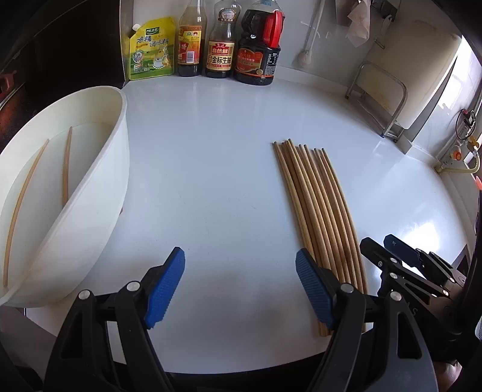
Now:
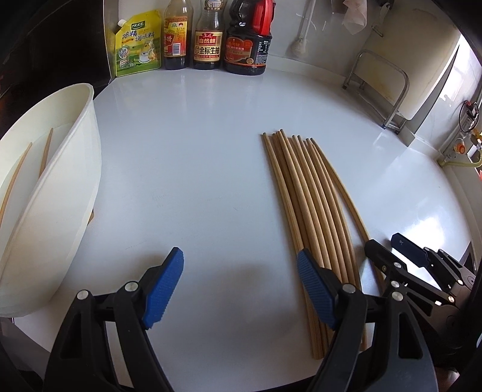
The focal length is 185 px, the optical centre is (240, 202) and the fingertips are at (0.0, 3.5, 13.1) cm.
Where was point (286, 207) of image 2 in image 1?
[296, 211]
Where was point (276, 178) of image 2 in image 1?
[287, 184]
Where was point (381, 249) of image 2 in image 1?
[377, 246]
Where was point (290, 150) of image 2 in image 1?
[297, 158]
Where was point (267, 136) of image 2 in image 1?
[278, 144]
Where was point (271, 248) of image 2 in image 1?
[284, 245]
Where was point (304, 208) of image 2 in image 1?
[312, 212]
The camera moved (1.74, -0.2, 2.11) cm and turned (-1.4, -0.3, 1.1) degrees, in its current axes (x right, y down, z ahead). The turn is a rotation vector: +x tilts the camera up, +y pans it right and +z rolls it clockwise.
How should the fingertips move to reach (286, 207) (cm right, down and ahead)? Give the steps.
In image 1: (296, 211)
Lens distortion: too large to triangulate
Depth by eye ~ 16.4 cm
Right of the camera = (x - centre x) * depth / focal length = (286 - 240) * 16.4 / 185 = 4.1 cm
Down from the camera = (y - centre y) * depth / focal length = (207 - 202) * 16.4 / 185 = 0.4 cm
Offset = (right, down, depth) - fingertips = (4.1, 0.4, 16.4) - (0.0, 3.5, 13.1) = (4.1, -3.1, 3.3) cm
Is that point where the fingertips would close? no
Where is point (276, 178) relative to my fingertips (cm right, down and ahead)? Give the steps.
In image 1: (287, 184)
Lens distortion: small
With the camera's turn undone = (287, 184) rotated by (1.4, 0.3, -1.1) degrees = (288, 178)
Parallax in x = 288 - 276 = 12 px
Pixels from centre = 288 - 240 = 48 px
Depth = (focal length * move right - pixels from centre * move ahead) / parallax = (185 * 1.74 - 48 * 2.11) / 12 = (321.9 - 101.28) / 12 = 220.62 / 12 = 18.4 cm
Right of the camera = (x - centre x) * depth / focal length = (276 - 240) * 18.4 / 185 = 3.6 cm
Down from the camera = (y - centre y) * depth / focal length = (178 - 202) * 18.4 / 185 = -2.4 cm
Offset = (right, down, depth) - fingertips = (3.6, -2.4, 18.4) - (0.0, 3.5, 13.1) = (3.6, -5.9, 5.3) cm
Is that point where the fingertips would close? no
